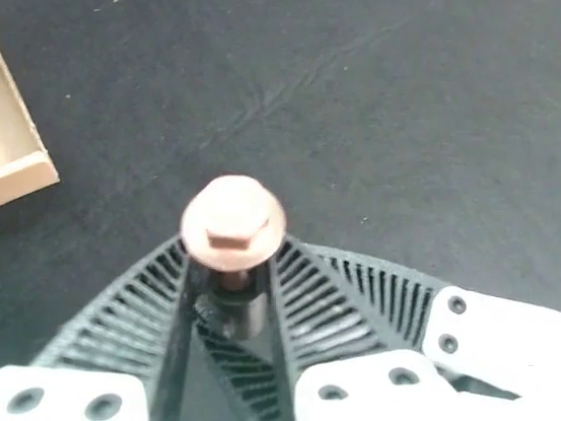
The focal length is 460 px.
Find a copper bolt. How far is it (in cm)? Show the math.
Position in the image: (232, 224)
Edge pixels: (199, 194), (268, 258)
Apparent size = sqrt((268 - 199)^2 + (258 - 194)^2) = 94 px
Physical size: about 2.3 cm
Distance = focal length * physical size / apparent size = 460 * 2.3 / 94 = 11.3 cm
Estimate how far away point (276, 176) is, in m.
0.302
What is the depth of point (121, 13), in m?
0.312
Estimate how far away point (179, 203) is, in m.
0.283
